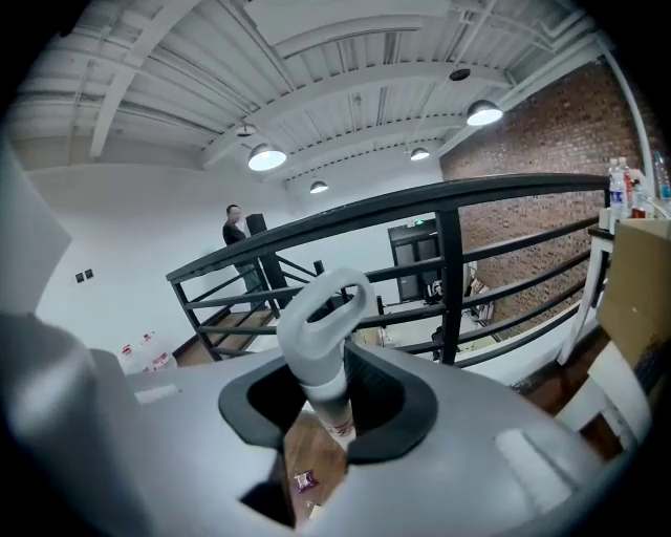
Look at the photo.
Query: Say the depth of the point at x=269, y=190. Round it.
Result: 4.3m
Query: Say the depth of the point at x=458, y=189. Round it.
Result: 0.3m
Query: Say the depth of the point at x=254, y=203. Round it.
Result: 3.5m
